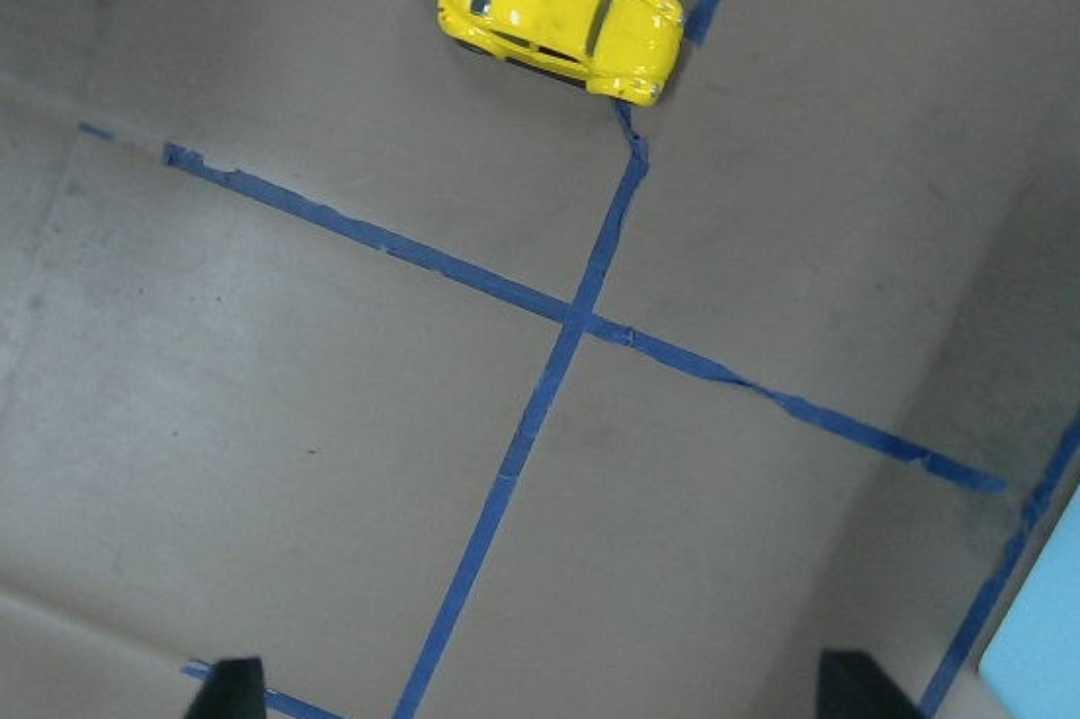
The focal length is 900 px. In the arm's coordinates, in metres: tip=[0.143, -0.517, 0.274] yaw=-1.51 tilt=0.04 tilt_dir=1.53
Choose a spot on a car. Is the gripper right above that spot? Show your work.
Car: at (524, 6)
Spot straight below the gripper: (520, 416)
Offset right in the image ≈ 0.003 m
Offset up in the image ≈ 0.180 m
Image right, in the arm's axes = (cos(yaw), sin(yaw)) = (cos(-1.51), sin(-1.51)) = (0.061, -0.998)
Image up, in the arm's axes = (-sin(yaw), cos(yaw)) = (0.998, 0.061)
Move = offset right × image right + offset up × image up = 0.003 × (0.061, -0.998) + 0.180 × (0.998, 0.061) = (0.180, 0.008) m
New position = tip + move = (0.143, -0.517) + (0.180, 0.008) = (0.323, -0.509) m
Length of the move = √(0.180² + 0.008²) = 0.180 m
Lined up (within 0.02 m)? 0.180 ≥ 0.02, so no
